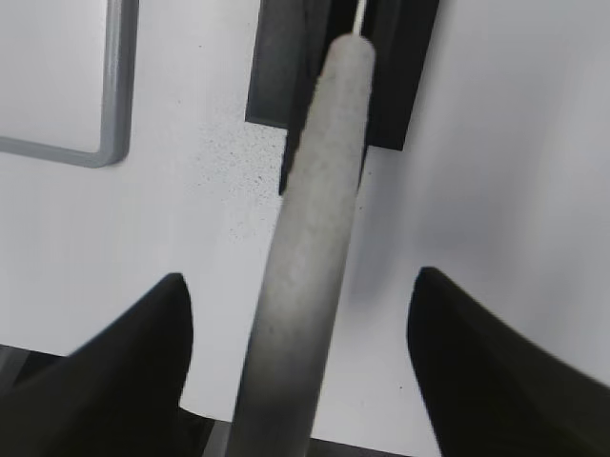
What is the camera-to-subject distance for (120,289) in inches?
10.40

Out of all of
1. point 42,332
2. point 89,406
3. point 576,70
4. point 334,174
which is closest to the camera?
point 89,406

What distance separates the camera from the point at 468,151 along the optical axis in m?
0.229

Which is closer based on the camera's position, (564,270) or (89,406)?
(89,406)

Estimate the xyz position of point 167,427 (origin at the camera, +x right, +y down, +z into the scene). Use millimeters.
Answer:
(-30, 47, 102)

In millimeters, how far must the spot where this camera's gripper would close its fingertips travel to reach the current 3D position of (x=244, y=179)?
130

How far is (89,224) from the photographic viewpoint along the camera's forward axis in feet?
0.828

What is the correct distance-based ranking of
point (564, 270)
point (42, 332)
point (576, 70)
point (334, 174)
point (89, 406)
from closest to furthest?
point (89, 406)
point (334, 174)
point (576, 70)
point (564, 270)
point (42, 332)

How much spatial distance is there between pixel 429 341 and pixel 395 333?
166 millimetres

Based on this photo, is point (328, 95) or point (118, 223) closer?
point (328, 95)

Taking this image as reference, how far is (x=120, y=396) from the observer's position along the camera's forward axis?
0.076 metres

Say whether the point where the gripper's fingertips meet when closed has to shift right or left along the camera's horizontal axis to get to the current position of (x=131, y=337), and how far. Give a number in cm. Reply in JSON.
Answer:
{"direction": "left", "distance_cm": 3.1}

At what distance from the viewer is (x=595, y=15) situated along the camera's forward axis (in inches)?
8.18

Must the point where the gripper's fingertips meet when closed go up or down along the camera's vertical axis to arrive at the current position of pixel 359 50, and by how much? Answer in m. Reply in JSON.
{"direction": "up", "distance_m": 0.058}

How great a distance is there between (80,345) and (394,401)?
0.188 meters

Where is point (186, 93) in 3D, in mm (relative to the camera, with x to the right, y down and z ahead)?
(-59, -57, 228)

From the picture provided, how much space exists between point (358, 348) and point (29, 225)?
0.194 m

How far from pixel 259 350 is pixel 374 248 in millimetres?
160

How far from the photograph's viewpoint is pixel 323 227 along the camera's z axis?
0.092 metres

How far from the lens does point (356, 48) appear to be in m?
0.096

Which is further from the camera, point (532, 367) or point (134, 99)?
point (134, 99)

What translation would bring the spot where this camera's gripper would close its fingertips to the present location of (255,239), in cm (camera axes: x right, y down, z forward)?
(-2.6, -1.0, 12.9)

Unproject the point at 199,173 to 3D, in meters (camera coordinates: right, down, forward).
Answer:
(-0.055, -0.019, 0.240)

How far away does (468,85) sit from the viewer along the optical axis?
0.220 meters

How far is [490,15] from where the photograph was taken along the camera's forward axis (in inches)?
8.28

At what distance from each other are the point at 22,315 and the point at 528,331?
286 mm

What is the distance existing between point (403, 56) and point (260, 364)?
16.4 centimetres
